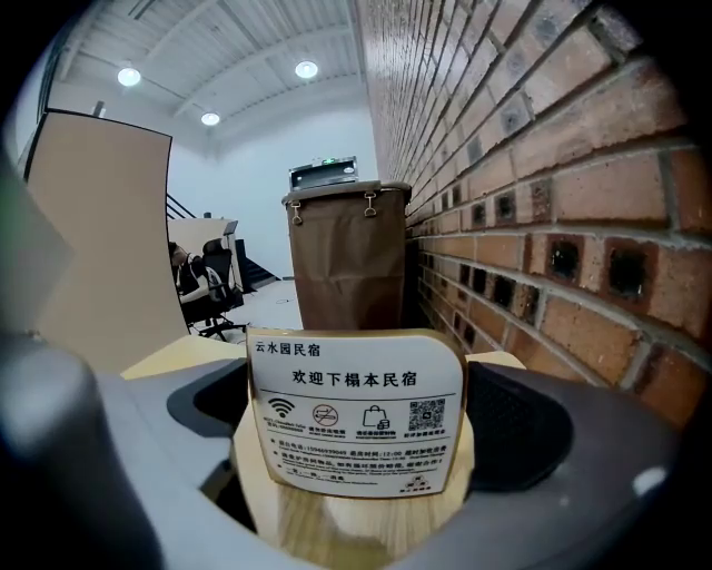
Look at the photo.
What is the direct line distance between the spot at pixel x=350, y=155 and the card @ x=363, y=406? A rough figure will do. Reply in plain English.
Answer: ~5015 mm
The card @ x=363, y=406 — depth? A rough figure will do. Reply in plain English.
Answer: Close to 68 mm.
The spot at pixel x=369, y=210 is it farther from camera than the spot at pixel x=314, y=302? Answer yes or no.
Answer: No
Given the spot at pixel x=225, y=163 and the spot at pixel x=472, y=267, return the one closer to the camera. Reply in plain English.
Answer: Closer: the spot at pixel x=472, y=267
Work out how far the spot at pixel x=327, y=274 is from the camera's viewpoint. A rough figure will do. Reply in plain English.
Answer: The depth is 539 mm.
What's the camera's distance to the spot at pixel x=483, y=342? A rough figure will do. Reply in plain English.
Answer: 272 mm from the camera.
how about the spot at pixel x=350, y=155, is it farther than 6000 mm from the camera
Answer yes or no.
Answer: No
